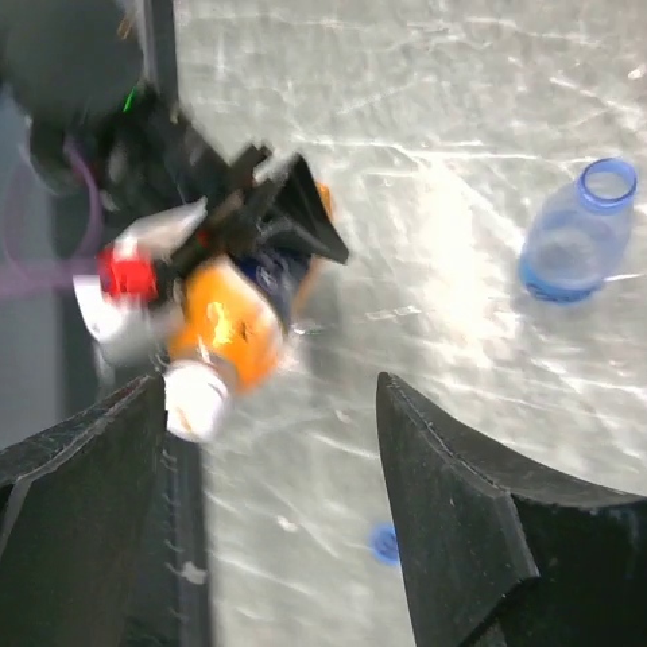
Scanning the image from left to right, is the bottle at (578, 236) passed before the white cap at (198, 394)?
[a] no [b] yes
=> a
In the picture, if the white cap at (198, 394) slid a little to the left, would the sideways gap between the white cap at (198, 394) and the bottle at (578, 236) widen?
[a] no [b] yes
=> b
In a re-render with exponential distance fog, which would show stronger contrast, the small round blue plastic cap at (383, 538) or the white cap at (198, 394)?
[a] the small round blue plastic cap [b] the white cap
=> b
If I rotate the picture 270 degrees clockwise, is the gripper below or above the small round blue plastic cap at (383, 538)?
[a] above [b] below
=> b
